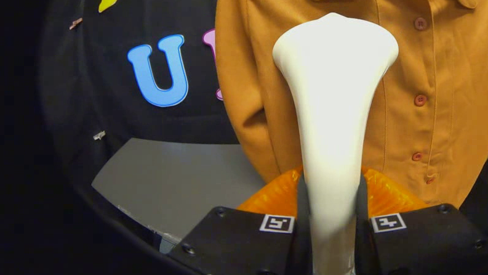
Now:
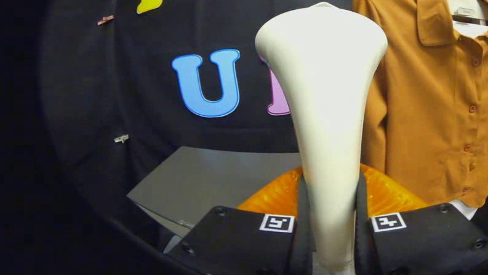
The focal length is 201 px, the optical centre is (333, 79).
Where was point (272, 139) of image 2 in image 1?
[224, 125]
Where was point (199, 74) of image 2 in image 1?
[150, 63]
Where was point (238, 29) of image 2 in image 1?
[182, 14]
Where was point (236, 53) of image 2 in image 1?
[180, 39]
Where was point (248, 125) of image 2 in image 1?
[200, 112]
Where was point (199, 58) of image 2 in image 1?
[148, 48]
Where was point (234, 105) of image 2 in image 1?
[184, 92]
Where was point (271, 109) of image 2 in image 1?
[219, 94]
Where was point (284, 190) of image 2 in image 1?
on the gripper
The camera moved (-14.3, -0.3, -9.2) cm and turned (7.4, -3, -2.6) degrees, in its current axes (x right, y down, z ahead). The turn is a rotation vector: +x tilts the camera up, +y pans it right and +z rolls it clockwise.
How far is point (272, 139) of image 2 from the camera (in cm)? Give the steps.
In image 1: (224, 125)
Lens distortion: too large to triangulate
Depth by eye ≈ 76.9 cm
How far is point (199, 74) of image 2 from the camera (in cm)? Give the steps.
In image 1: (150, 63)
Lens distortion: too large to triangulate
Depth by eye ≈ 66.5 cm
